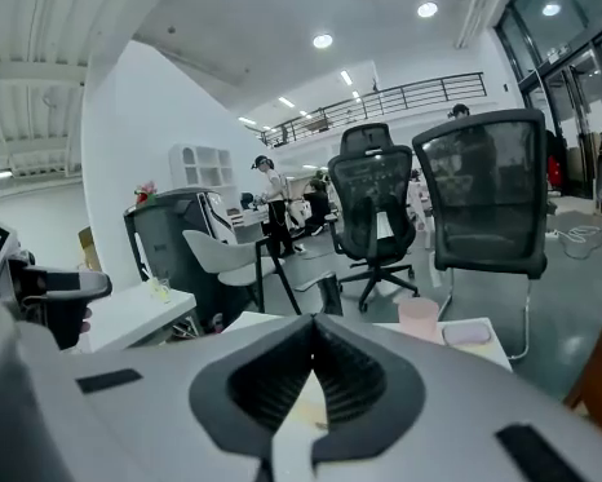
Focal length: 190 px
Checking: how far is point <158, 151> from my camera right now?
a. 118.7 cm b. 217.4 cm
b
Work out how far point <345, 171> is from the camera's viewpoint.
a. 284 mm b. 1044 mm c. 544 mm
b
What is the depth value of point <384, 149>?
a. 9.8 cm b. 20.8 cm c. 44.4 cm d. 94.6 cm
d
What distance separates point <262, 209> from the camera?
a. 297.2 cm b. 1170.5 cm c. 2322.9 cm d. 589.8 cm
a
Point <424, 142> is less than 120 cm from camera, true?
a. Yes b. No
a
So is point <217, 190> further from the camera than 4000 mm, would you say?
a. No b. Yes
a
